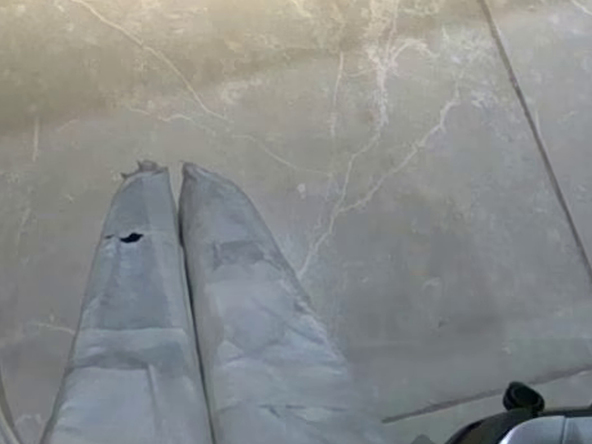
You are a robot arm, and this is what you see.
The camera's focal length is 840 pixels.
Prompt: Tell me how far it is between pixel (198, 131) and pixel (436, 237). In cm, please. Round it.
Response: 22 centimetres.

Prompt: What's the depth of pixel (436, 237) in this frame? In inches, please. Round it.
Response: 30 inches.

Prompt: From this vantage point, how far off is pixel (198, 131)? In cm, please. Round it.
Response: 74 centimetres.

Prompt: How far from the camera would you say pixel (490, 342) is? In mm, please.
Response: 742 millimetres.

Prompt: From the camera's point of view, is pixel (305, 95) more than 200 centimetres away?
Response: No.

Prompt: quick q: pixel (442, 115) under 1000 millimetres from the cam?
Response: Yes.

